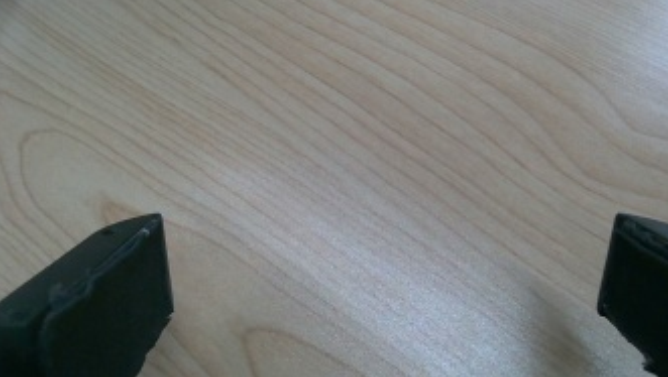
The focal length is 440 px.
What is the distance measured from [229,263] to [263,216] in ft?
0.052

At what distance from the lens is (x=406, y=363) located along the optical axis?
0.334 ft

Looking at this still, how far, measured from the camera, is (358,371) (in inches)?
4.00

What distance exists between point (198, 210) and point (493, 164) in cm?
8.7

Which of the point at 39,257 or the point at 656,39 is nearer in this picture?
the point at 39,257

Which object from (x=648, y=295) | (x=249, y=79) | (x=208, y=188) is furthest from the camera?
(x=249, y=79)

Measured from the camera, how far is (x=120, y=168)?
0.135 m

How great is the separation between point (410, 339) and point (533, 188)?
5.7 cm

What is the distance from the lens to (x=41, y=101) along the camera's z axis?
0.150 m

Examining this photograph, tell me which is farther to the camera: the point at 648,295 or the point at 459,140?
the point at 459,140

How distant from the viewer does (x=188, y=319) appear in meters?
0.110

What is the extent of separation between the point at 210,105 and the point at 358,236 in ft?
0.221

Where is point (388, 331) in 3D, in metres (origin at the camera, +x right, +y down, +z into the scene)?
(0.013, 0.035, 0.106)

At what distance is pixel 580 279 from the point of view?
0.361 feet

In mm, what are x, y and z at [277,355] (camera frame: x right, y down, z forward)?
(-14, 40, 104)

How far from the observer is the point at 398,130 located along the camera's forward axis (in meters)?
0.137

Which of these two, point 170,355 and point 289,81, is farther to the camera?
point 289,81

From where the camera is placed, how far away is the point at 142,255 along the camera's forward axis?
7.3cm

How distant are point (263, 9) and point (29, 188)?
10.1 cm

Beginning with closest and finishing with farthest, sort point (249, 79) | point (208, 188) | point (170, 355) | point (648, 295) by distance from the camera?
point (648, 295)
point (170, 355)
point (208, 188)
point (249, 79)

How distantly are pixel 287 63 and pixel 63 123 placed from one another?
76mm

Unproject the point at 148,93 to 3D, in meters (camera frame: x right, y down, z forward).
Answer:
(-0.063, -0.032, 0.150)

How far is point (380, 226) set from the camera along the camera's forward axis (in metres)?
0.121
